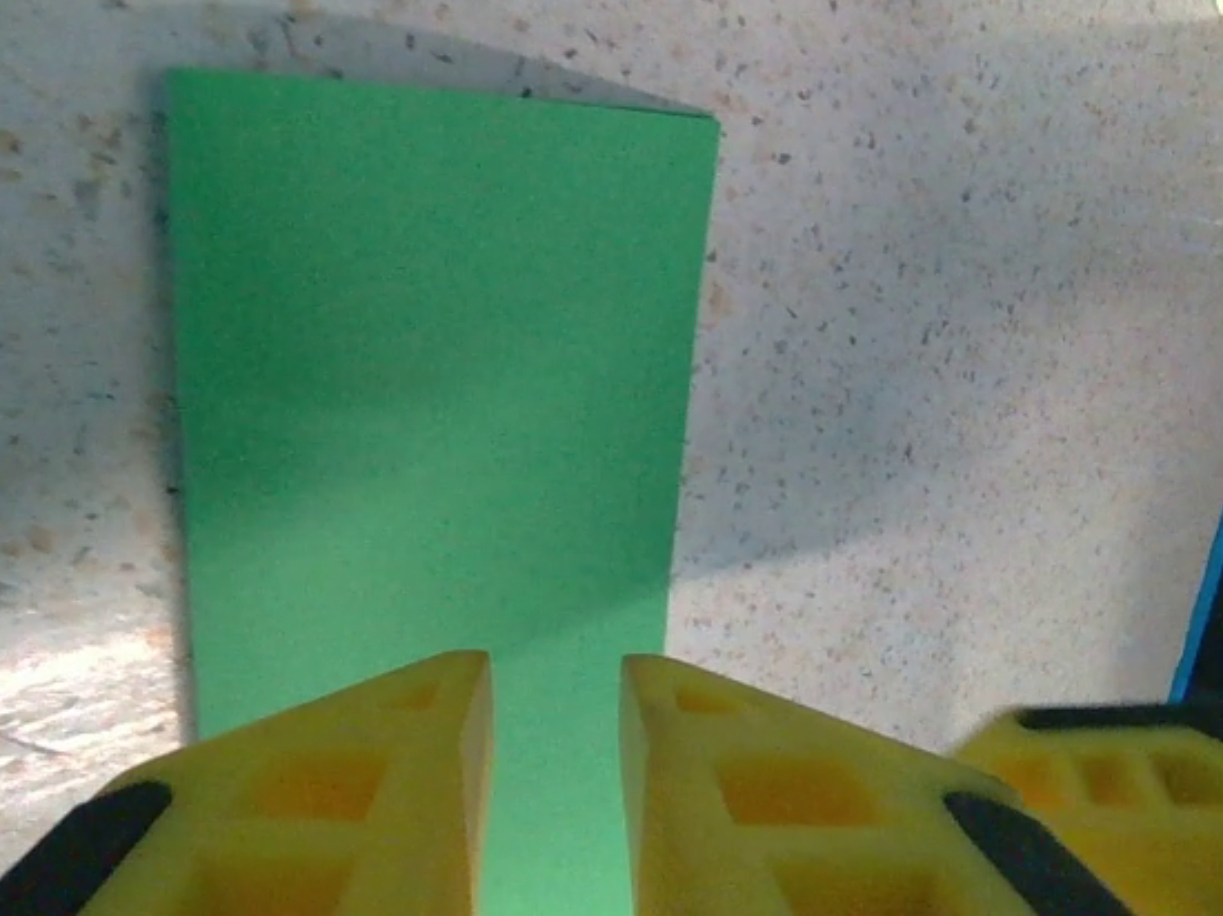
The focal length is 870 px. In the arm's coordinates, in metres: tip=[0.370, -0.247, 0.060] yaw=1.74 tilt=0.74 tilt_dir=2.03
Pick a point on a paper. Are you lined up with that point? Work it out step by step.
Paper: pixel (434, 407)
Where the gripper would land if lowered straight down: (346, 546)
Error right in the image ≈ 0.015 m
Error up in the image ≈ 0.019 m
Image right, in the arm's axes = (cos(yaw), sin(yaw)) = (cos(1.74), sin(1.74)) = (-0.168, 0.986)
Image up, in the arm's axes = (-sin(yaw), cos(yaw)) = (-0.986, -0.168)
Move = error right × image right + error up × image up = 0.015 × (-0.168, 0.986) + 0.019 × (-0.986, -0.168) = (-0.021, 0.012) m
Goal = tip + move = (0.370, -0.247) + (-0.021, 0.012) = (0.349, -0.235) m
Distance to move = √((-0.021)² + 0.012²) = 0.024 m
Lined up (within 0.02 m)? 0.024 ≥ 0.02, so no
